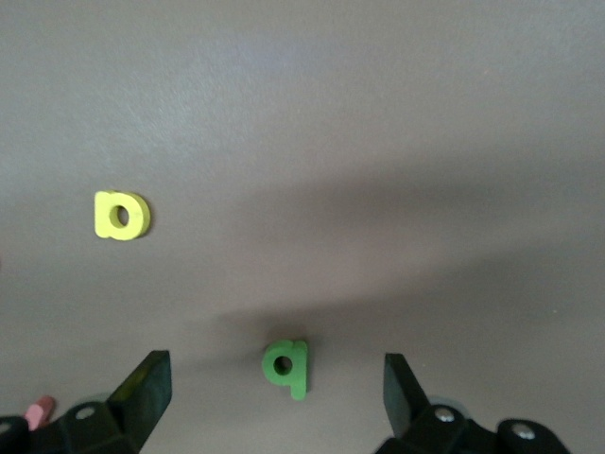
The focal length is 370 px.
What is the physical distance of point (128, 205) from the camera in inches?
7.18

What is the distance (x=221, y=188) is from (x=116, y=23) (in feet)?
0.303

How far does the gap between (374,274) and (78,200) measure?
16.0cm

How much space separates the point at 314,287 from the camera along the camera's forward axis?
7.68 inches

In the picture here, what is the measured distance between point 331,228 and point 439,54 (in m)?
0.097

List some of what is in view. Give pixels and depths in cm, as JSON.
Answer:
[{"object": "dark green stem-and-bowl letter", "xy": [285, 363], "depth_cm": 20.4}]

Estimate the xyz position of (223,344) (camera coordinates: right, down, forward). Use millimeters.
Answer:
(-45, 65, 204)

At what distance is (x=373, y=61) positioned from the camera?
17.2cm

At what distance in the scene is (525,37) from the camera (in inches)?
6.61

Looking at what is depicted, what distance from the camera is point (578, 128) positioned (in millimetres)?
175

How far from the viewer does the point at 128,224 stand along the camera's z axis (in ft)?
0.604

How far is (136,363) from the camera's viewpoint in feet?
0.683

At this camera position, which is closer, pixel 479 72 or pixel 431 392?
pixel 479 72

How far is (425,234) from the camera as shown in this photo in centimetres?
18.7

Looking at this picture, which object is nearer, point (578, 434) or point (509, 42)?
point (509, 42)

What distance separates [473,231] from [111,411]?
173mm

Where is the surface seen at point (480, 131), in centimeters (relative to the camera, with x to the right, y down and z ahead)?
(8.5, -4.7, 17.7)
